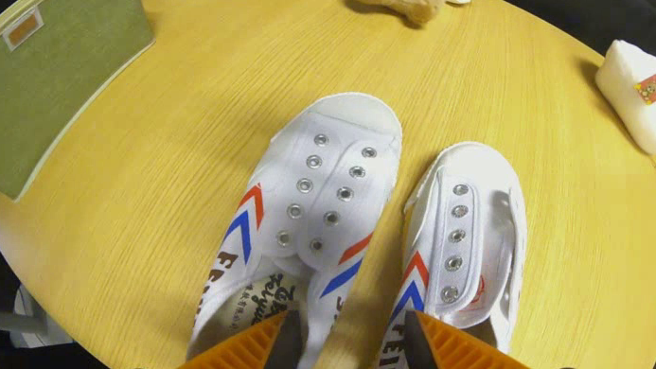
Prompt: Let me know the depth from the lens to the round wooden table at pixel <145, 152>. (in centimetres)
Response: Somewhere near 23.7 cm.

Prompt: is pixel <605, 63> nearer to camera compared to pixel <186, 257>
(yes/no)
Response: No.

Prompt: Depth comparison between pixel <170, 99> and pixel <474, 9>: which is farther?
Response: Pixel <474, 9> is further.

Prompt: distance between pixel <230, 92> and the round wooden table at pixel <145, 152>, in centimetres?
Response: Close to 9.9 cm.

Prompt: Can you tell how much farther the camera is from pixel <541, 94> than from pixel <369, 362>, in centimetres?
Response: Depth difference is 11.8 cm.

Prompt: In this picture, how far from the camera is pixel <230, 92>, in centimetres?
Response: Its depth is about 26.6 cm.

